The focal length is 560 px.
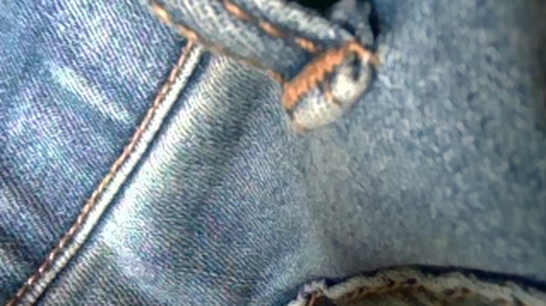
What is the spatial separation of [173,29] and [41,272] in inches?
2.11

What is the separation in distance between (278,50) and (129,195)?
40 mm

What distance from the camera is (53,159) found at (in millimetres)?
107

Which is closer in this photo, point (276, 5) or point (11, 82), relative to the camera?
point (276, 5)

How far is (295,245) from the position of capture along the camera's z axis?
3.97 inches

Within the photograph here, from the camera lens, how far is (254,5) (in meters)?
0.086

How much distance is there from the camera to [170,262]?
0.106 metres

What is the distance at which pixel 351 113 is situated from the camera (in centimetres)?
8.6

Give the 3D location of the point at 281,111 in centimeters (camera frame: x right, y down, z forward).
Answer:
(0.2, -0.7, 9.7)

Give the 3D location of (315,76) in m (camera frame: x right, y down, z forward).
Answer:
(0.007, -0.012, 0.086)

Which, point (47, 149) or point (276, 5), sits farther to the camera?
point (47, 149)

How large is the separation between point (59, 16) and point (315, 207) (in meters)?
0.056

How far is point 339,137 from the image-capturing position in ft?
0.290

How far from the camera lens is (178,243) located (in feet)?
0.345

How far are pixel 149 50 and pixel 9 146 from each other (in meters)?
0.034

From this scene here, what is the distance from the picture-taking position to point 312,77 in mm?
86

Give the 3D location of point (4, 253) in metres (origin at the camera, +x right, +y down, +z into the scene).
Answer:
(-0.051, 0.019, 0.112)

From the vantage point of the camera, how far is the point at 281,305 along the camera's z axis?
10.3 centimetres

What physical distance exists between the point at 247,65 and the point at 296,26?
0.55 inches

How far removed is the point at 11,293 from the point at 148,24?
0.059 m
